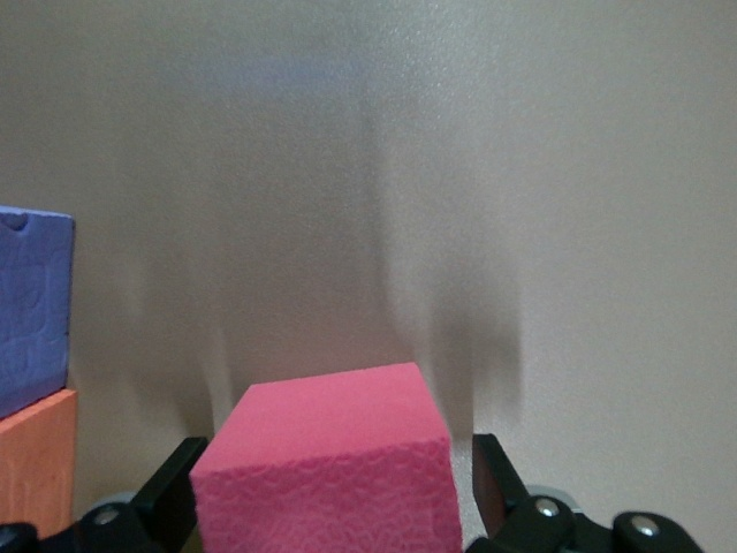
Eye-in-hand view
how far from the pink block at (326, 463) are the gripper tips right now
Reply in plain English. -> The Euclidean distance from the gripper fingertips to the pink block at (326, 463) is 67 mm.
